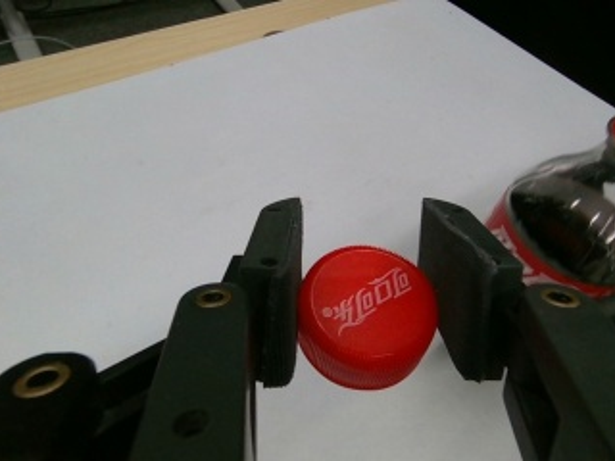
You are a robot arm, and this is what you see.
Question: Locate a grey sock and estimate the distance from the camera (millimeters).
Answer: I don't see the grey sock anywhere in the frame.

